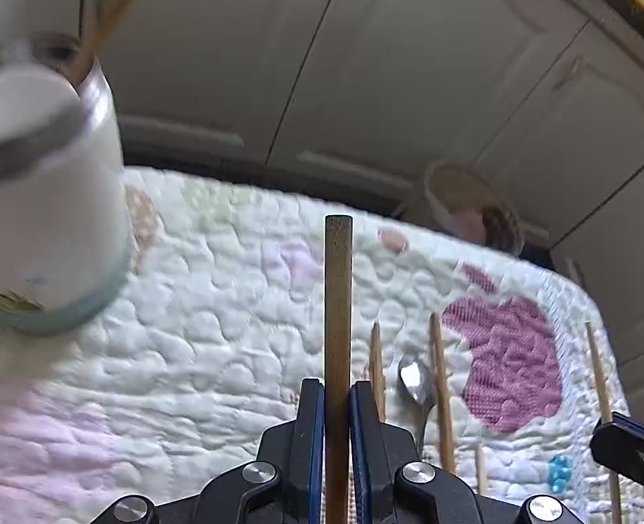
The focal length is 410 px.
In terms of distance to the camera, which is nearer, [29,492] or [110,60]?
[29,492]

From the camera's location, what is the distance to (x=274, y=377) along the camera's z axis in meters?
0.22

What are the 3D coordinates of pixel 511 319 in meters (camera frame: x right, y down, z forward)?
(0.157, 0.045, 0.315)

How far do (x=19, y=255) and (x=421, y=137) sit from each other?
0.86 m

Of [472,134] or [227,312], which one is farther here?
[472,134]

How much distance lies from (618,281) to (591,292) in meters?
0.10

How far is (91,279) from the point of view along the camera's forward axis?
187 mm

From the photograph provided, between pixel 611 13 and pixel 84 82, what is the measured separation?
868 millimetres

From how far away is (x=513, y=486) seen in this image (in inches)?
9.13

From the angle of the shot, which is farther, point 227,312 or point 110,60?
point 110,60

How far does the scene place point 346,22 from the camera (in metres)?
0.66

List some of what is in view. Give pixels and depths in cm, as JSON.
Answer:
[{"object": "brown wooden chopstick", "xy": [337, 294], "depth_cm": 12.1}, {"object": "quilted cloth", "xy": [70, 394], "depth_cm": 17.8}, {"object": "spoon", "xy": [416, 386], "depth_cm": 25.2}, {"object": "white cup", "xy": [30, 192], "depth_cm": 12.4}]

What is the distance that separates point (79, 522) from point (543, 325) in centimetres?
37.0

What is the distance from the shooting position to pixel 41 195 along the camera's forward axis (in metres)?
0.13

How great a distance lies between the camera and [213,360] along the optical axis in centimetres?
21.6

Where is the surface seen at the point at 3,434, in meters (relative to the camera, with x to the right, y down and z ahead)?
(-0.164, 0.083, 0.150)

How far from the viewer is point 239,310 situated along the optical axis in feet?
0.78

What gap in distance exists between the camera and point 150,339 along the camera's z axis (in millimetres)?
210
